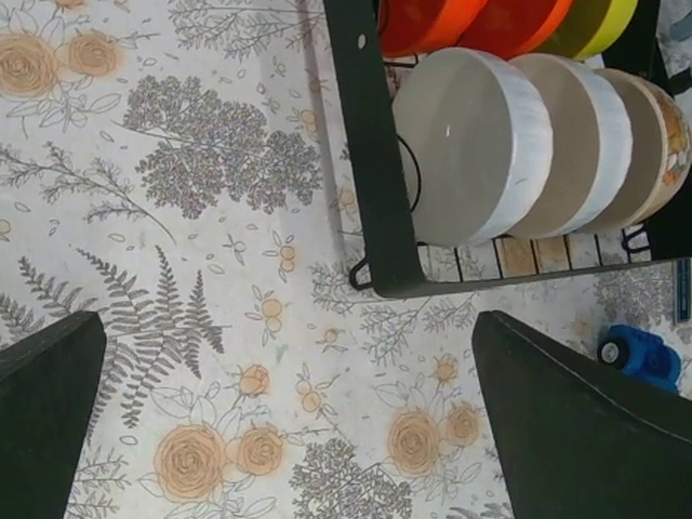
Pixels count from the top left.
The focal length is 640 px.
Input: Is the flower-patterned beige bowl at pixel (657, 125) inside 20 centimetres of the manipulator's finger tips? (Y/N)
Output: N
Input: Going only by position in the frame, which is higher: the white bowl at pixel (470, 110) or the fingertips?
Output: The white bowl at pixel (470, 110) is higher in the frame.
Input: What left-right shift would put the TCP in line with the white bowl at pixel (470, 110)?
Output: Around 4.0 inches to the right.
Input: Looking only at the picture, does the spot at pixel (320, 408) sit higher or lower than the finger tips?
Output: The spot at pixel (320, 408) is lower in the picture.
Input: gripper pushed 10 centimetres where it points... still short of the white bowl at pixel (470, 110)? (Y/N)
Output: Y
